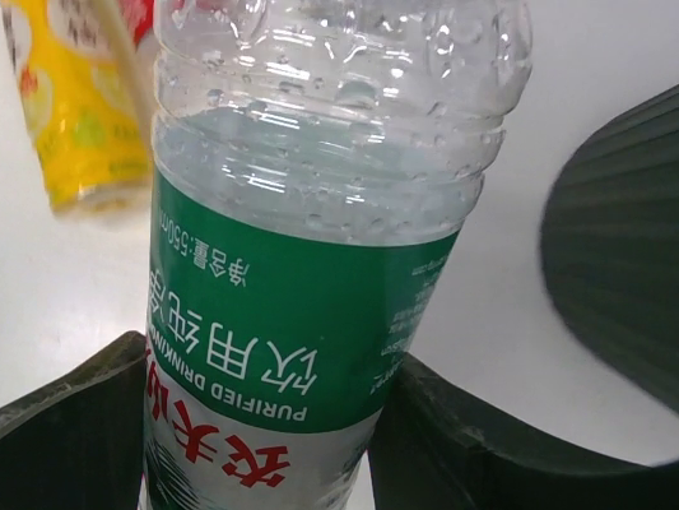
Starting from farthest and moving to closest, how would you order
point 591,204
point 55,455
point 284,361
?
1. point 591,204
2. point 284,361
3. point 55,455

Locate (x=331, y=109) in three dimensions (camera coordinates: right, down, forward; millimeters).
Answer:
(-1, -21, 81)

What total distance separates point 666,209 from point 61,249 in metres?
0.354

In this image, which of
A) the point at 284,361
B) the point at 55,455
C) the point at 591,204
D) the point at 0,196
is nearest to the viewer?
the point at 55,455

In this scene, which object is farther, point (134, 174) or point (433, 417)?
point (134, 174)

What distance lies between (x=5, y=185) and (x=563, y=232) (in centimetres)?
37.0

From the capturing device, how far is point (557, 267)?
35.2 cm

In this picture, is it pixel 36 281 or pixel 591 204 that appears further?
pixel 36 281

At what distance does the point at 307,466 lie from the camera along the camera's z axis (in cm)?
10.4

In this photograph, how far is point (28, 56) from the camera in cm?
30.2

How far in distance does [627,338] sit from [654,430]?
0.522ft

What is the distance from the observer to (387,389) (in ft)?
0.348

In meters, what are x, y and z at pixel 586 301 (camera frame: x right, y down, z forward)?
(0.133, 0.026, 0.318)

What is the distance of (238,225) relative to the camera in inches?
3.15

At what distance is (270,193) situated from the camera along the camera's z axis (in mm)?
79

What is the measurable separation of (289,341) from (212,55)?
0.151ft

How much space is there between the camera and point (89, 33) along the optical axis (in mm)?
318

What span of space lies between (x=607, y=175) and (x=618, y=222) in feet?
0.125

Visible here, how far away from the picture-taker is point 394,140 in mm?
83

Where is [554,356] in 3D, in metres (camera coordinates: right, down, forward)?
(0.143, 0.068, 0.389)

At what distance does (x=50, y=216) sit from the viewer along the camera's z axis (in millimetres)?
369
